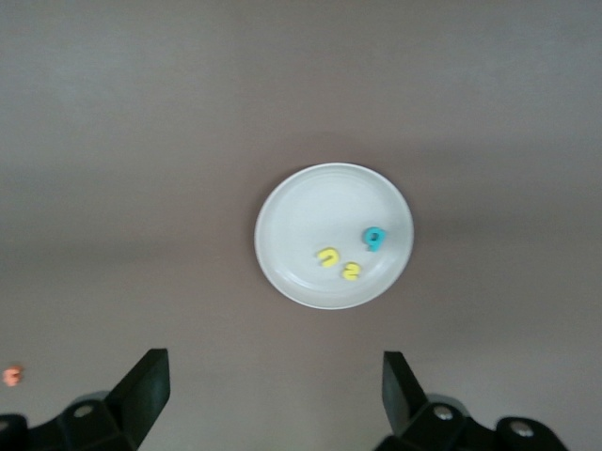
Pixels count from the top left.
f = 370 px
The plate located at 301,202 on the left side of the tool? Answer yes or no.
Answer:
no
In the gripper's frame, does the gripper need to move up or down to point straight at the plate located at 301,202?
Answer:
up
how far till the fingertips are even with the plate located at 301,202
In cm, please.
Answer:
30.8cm
